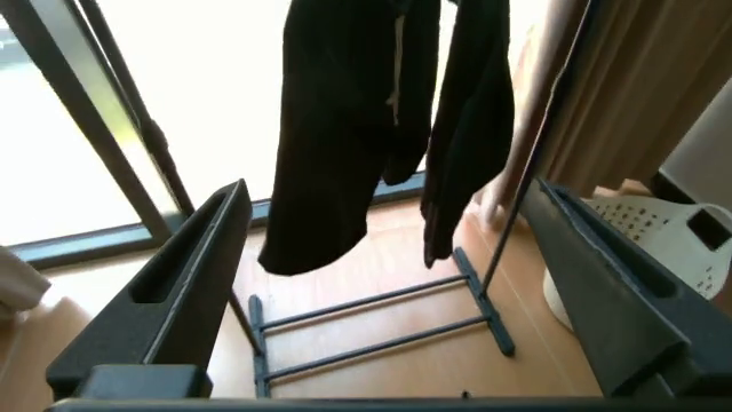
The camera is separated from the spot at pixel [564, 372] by 114.8 cm.
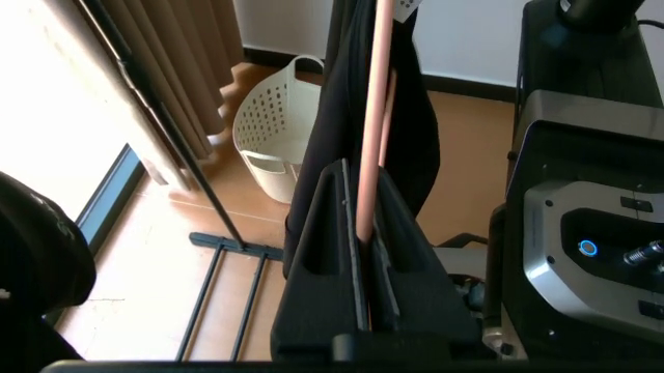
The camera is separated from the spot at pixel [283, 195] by 126.5 cm.
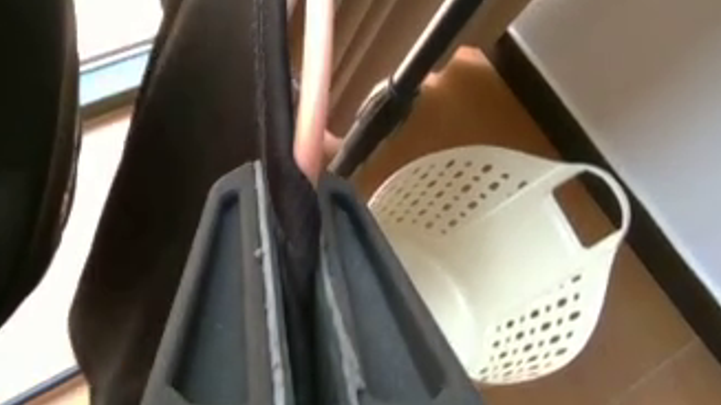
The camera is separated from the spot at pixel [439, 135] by 171.7 cm.
